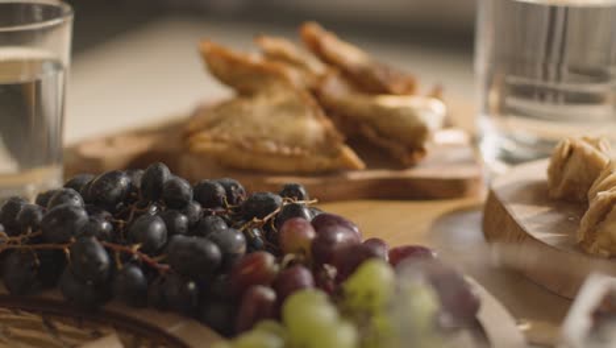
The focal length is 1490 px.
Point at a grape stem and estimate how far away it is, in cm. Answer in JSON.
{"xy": [275, 212], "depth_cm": 73.2}
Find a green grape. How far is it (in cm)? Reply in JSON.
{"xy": [370, 286], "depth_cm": 60.6}
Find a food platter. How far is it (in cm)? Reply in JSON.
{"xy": [345, 185], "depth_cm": 93.5}
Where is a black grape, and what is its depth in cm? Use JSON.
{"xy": [194, 256], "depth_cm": 68.1}
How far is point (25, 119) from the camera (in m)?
0.88
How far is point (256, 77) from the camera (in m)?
0.99
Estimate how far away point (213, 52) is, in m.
1.01
